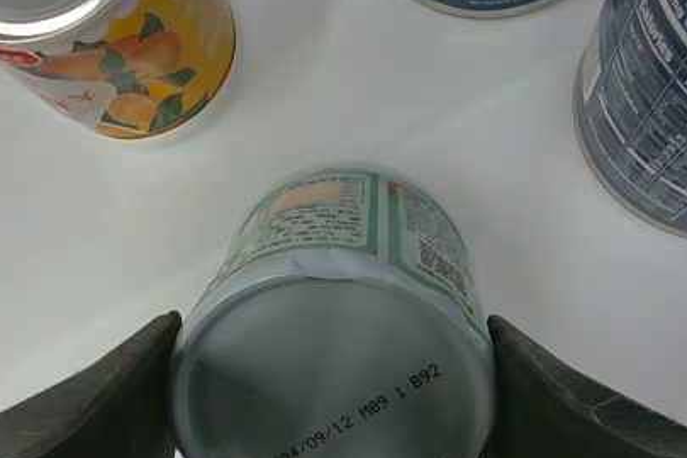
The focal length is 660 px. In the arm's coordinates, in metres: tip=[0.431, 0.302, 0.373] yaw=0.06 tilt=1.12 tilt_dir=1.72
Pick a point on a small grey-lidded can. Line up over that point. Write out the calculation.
Small grey-lidded can: pixel (333, 390)
Where the gripper would land: (331, 339)
Offset right in the picture: about 0.006 m
Offset up in the picture: about -0.012 m
Picture right, in the arm's axes = (cos(yaw), sin(yaw)) = (cos(0.06), sin(0.06)) = (0.998, 0.060)
Picture up, in the arm's axes = (-sin(yaw), cos(yaw)) = (-0.060, 0.998)
Move = offset right * picture right + offset up * picture up = 0.006 * (0.998, 0.060) + (-0.012) * (-0.060, 0.998) = (0.007, -0.012) m
Target = tip + move = (0.431, 0.302) + (0.007, -0.012) = (0.438, 0.290) m
Distance to move = sqrt(0.007^2 + (-0.012)^2) = 0.014 m
Already lined up (within 0.02 m)? 0.014 < 0.02, so yes
